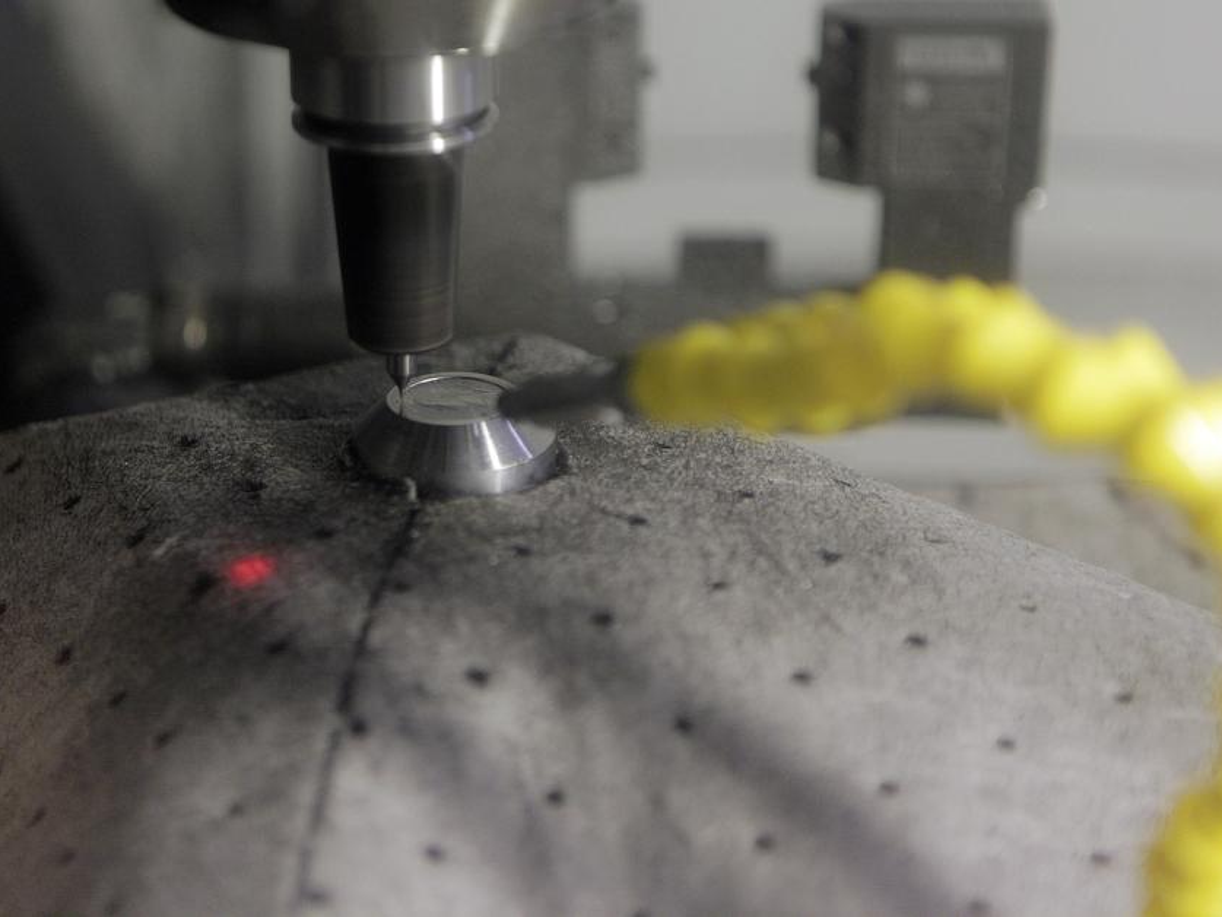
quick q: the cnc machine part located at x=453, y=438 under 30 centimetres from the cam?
No.
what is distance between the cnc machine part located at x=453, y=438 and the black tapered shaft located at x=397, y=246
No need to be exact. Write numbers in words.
Five centimetres.
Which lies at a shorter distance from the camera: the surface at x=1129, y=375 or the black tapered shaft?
The surface at x=1129, y=375.
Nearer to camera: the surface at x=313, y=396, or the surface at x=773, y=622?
The surface at x=773, y=622.
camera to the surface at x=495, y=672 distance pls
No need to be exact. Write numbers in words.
Fifty-seven centimetres.
